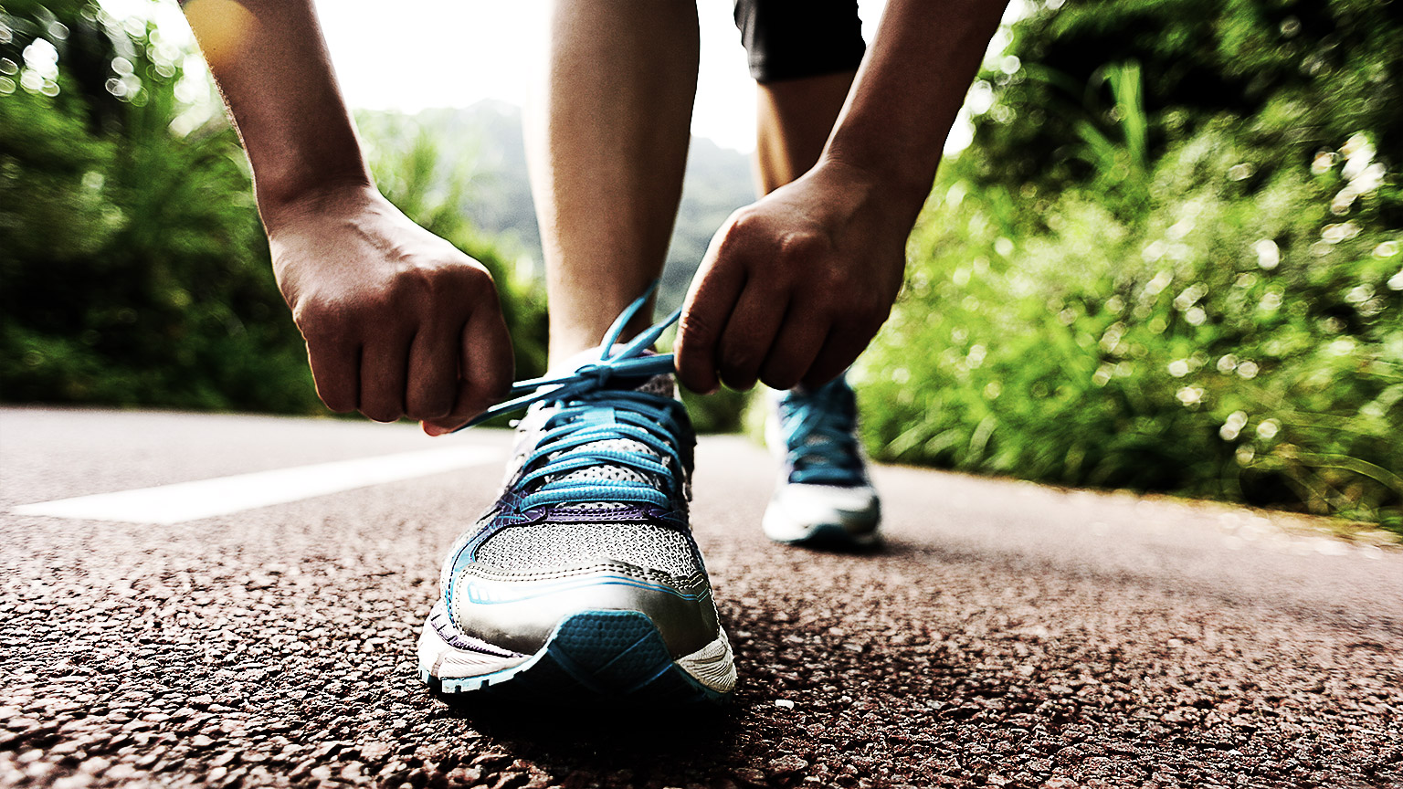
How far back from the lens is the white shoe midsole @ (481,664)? ~10.5 inches
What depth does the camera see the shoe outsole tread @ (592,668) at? ~10.0 inches
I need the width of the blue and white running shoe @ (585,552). ~3.3 inches
